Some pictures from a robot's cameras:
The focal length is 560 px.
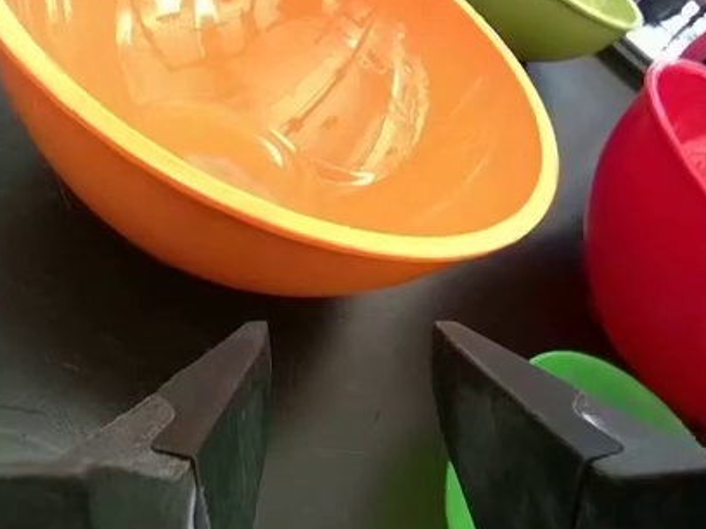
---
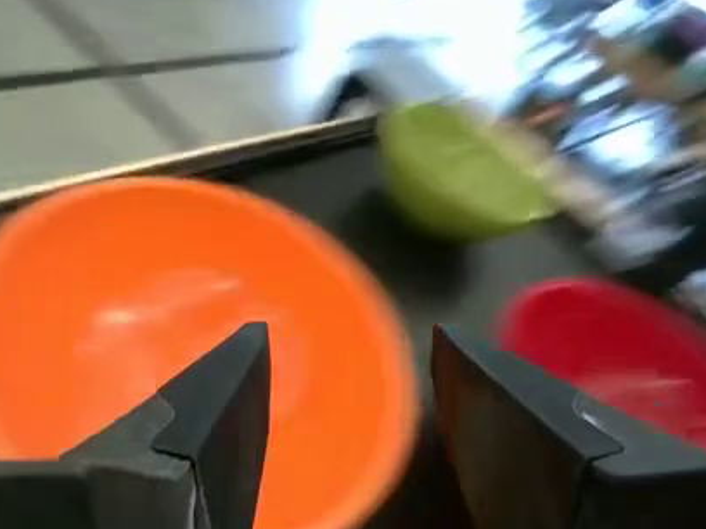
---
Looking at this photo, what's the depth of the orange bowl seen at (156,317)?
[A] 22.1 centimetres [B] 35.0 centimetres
B
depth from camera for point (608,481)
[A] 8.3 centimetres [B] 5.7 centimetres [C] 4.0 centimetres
B
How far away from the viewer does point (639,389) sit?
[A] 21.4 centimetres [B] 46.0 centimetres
B
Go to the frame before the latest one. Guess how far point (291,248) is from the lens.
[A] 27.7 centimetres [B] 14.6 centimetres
B
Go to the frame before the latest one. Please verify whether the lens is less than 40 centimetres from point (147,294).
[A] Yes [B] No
A
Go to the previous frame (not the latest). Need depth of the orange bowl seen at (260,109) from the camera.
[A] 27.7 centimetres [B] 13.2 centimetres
A
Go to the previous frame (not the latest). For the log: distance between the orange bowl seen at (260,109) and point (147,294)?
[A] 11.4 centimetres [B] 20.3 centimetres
A
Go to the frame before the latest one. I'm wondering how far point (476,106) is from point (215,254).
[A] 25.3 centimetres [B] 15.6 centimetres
B
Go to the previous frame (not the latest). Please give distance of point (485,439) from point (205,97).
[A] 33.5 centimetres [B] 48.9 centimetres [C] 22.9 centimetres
C
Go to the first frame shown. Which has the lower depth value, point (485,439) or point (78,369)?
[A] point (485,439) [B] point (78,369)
A
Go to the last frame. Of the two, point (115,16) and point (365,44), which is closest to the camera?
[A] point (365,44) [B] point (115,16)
B
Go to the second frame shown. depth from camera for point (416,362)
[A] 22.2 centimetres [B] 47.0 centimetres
B
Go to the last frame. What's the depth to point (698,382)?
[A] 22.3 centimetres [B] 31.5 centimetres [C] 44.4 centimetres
C
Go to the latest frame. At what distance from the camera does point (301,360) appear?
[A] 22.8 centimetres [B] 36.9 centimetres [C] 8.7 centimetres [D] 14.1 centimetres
B
